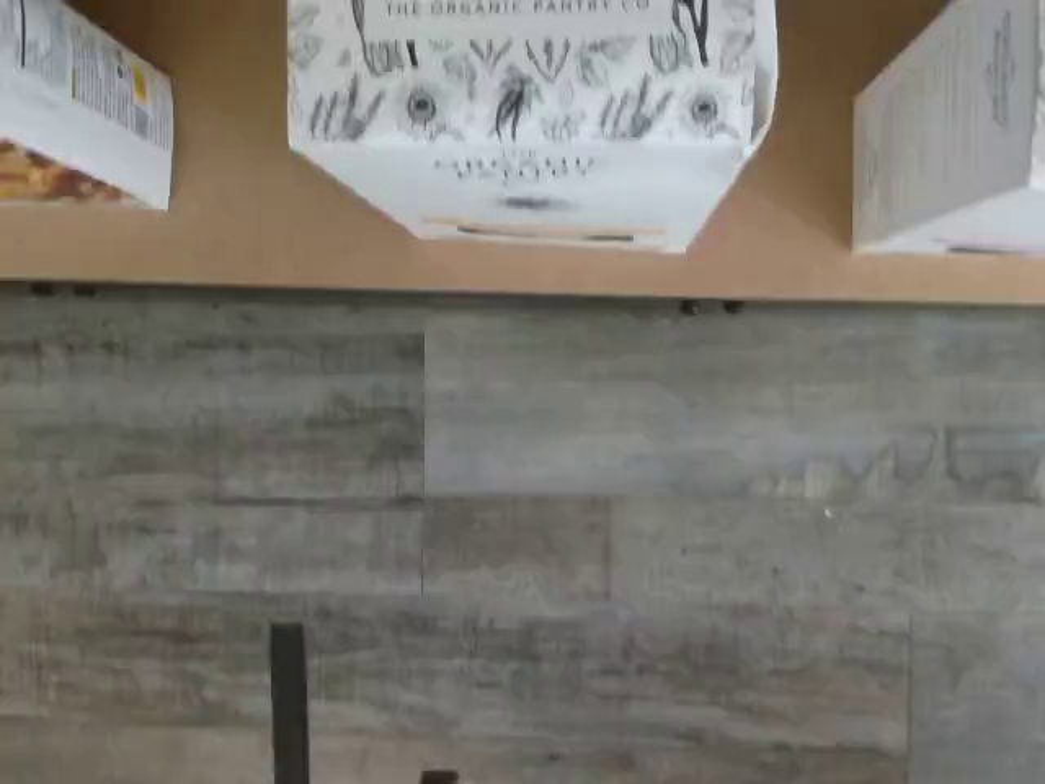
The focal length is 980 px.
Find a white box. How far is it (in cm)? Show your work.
Pixel: (600, 123)
Edges: (289, 125), (768, 125)
Apparent size = 768 - 289 = 479 px
True size ≈ 12.1 cm
Distance = focal length × true size / apparent size = 980 × 12.1 / 479 = 24.8 cm
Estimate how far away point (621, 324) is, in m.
0.505
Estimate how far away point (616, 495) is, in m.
0.506
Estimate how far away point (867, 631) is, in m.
0.498
